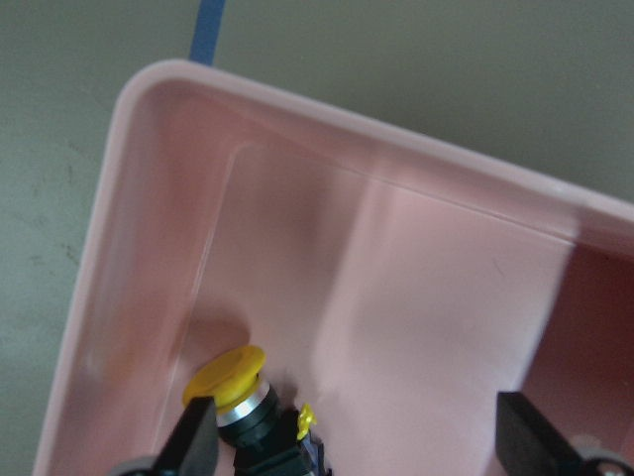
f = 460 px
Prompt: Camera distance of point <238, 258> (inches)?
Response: 8.1 inches.

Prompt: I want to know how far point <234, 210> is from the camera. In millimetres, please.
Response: 203 millimetres.

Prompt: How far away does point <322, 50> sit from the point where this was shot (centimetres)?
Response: 19.5 centimetres.

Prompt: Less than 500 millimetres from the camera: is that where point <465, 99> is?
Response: Yes.

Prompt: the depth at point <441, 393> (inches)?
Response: 8.6 inches.

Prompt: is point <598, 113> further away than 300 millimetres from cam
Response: No.

